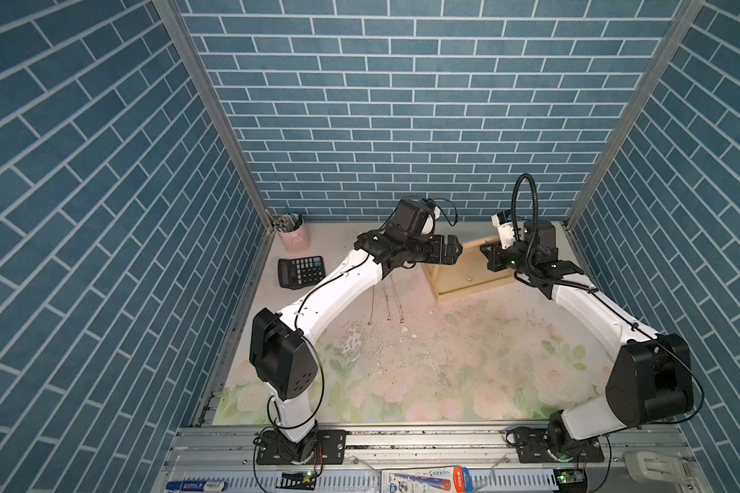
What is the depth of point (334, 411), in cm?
80.7
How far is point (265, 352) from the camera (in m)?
0.496
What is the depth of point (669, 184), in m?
0.802
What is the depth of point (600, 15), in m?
0.750
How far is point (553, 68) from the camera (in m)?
0.840
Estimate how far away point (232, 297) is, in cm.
102.5
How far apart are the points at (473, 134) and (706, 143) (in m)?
0.555
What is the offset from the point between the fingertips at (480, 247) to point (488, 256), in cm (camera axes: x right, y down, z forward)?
1.3, 2.5, -3.7
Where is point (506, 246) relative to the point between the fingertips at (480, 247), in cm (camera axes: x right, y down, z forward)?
4.2, -0.1, -9.4
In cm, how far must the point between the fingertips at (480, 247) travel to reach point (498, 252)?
10.7
